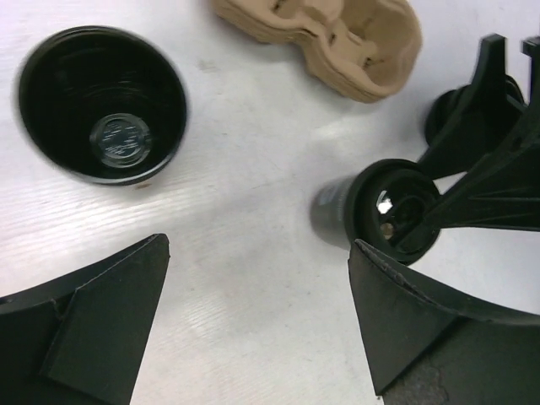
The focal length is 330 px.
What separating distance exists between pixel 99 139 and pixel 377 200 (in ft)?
0.74

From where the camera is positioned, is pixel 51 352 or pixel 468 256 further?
pixel 468 256

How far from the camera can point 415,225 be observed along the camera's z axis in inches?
9.93

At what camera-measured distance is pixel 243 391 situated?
0.32 m

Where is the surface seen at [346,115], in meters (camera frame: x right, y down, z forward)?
(0.087, -0.101, 0.366)

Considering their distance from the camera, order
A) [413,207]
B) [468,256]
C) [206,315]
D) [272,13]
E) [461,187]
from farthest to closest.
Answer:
[468,256] → [206,315] → [272,13] → [413,207] → [461,187]

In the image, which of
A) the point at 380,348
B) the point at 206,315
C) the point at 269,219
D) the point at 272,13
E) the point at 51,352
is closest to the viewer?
the point at 51,352

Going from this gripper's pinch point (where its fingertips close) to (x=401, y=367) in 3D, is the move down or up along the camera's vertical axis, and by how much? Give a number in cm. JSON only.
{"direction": "down", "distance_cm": 2.7}

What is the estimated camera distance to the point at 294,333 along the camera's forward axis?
0.34 m

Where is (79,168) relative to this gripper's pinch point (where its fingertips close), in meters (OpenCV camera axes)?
(-0.108, -0.040, 0.049)

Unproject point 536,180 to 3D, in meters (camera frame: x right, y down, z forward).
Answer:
(0.164, -0.016, 0.201)

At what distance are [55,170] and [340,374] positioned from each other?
0.34m

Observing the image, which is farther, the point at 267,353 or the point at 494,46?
the point at 267,353

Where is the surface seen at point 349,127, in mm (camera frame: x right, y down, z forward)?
(90, -87, 367)

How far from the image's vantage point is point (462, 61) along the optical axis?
43.0 cm

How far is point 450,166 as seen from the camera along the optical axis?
11.11 inches

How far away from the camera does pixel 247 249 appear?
12.71 inches

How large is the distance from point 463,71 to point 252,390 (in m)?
0.46

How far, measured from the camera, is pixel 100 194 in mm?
281

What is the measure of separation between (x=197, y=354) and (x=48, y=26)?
31.0cm

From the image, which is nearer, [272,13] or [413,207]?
[413,207]

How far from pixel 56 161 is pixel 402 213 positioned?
233 millimetres

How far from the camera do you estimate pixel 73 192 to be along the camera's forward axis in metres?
0.27

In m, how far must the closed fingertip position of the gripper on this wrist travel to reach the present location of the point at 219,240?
0.17

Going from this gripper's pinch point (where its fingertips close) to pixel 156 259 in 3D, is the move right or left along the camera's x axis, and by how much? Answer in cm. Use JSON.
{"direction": "left", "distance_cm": 4.1}

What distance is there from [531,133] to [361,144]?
199 mm

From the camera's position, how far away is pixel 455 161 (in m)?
0.28
